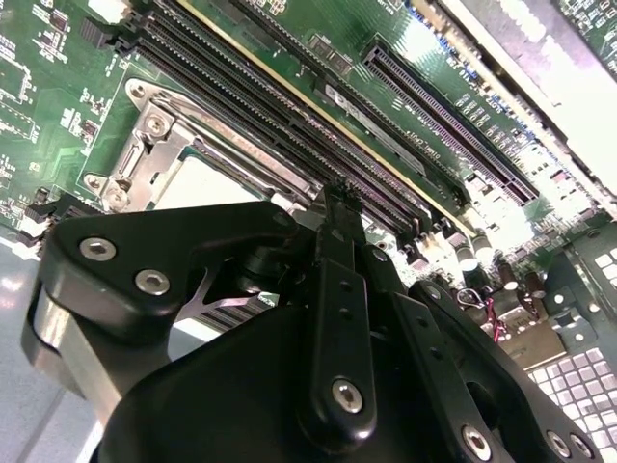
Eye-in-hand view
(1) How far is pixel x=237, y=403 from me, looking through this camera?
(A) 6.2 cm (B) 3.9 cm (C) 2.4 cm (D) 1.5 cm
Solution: A
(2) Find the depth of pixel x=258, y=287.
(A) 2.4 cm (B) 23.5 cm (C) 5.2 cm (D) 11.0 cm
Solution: D
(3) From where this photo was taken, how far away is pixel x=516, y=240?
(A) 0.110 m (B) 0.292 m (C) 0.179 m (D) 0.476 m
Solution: C
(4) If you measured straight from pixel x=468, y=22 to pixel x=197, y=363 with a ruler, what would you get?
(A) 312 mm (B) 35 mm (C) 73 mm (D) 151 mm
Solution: C
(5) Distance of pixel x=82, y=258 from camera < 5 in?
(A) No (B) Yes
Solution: B
